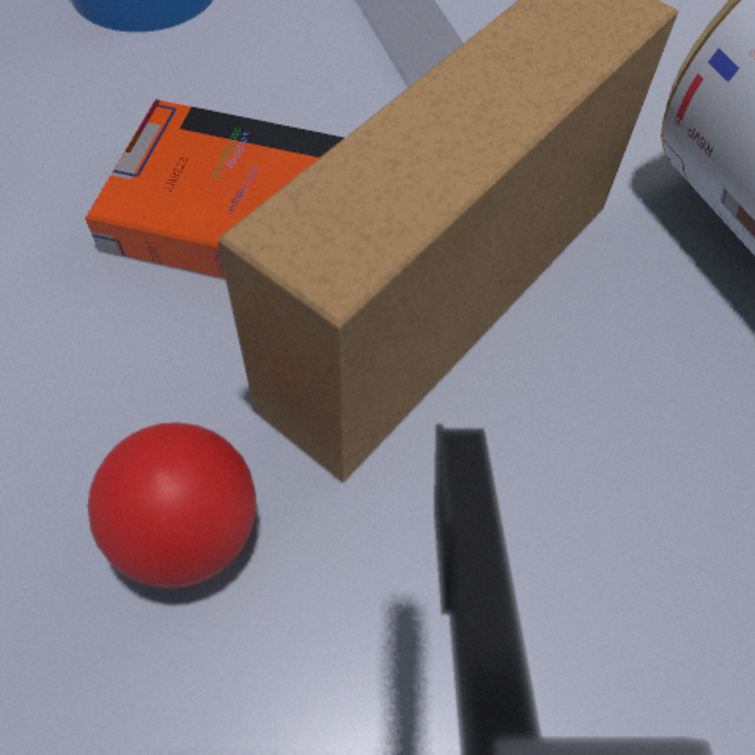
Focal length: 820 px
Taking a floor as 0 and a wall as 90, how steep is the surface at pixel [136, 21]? 90 degrees.
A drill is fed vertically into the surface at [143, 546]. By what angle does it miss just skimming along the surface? 39 degrees.
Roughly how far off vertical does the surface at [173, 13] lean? 0 degrees.
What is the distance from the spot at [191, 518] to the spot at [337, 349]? 4.3 centimeters.
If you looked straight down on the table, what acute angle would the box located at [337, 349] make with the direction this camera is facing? 38 degrees.
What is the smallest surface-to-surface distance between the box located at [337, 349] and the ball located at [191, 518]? 1.4 centimeters.
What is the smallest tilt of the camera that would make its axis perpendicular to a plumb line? 59 degrees.
